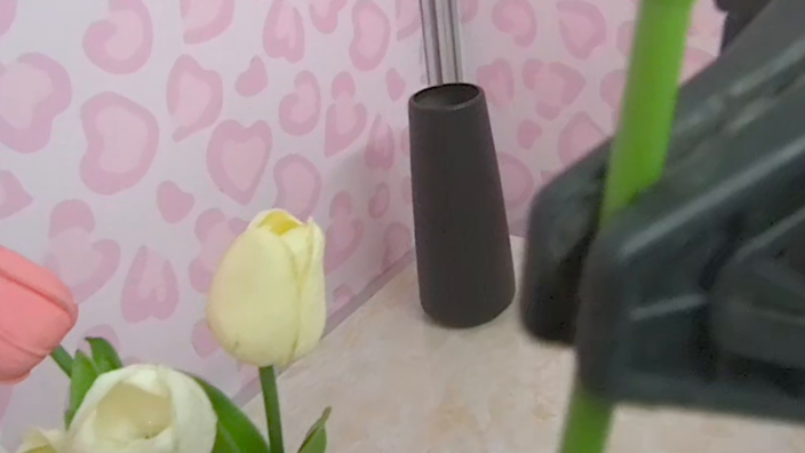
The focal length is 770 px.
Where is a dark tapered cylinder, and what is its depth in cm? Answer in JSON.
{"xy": [468, 287], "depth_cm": 74.5}
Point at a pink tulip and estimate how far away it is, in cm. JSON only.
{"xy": [2, 302], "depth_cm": 26.9}
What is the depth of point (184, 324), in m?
0.664
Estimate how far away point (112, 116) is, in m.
0.587
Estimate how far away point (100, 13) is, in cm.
56.9
